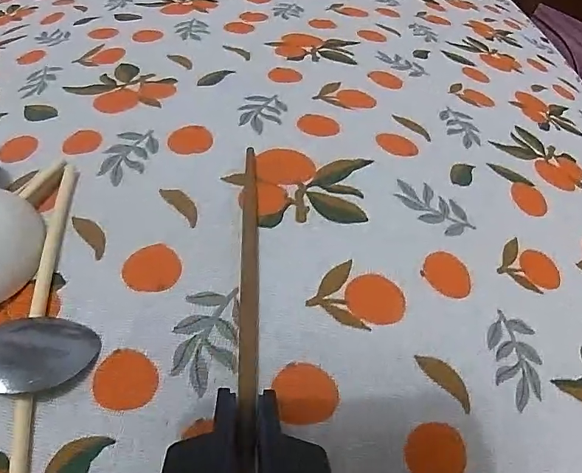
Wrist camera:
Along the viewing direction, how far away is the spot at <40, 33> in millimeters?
Approx. 287 mm.
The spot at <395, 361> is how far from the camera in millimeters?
Approx. 142 mm.
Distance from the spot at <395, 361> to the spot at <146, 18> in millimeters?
Approx. 294 mm.
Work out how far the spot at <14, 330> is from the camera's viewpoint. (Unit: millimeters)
Approx. 124 mm.
